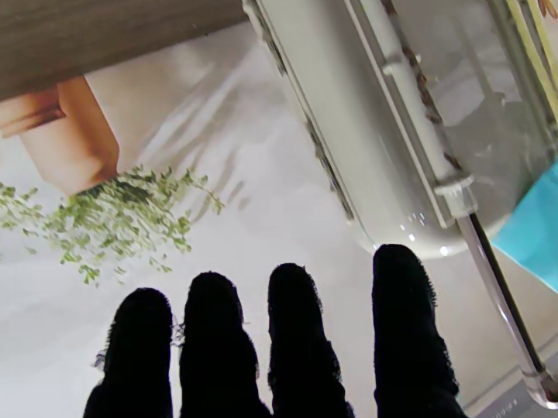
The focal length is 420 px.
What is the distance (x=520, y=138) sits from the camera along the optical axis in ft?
0.94

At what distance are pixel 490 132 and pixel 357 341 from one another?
32.7 cm

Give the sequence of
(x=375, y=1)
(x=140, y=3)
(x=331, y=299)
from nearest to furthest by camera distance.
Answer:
(x=375, y=1) < (x=140, y=3) < (x=331, y=299)

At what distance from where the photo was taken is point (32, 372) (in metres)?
0.41

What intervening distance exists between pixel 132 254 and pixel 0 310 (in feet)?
0.44

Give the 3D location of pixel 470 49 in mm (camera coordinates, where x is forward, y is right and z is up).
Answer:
(276, 123, 103)

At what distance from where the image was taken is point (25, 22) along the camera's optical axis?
1.072 feet

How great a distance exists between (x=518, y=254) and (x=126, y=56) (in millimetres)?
414

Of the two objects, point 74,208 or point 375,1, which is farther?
point 74,208

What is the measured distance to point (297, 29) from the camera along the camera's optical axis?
26.9 cm

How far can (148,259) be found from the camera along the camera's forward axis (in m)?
0.46

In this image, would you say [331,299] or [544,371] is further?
[331,299]

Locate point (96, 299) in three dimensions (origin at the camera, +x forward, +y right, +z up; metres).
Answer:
(0.439, -0.191, -0.095)

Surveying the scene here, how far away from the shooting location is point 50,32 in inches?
13.88

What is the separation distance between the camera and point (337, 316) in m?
0.51

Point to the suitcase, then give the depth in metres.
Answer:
[406,95], 0.258 metres

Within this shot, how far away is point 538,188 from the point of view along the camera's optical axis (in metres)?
0.29

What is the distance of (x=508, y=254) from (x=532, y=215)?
3.1 centimetres
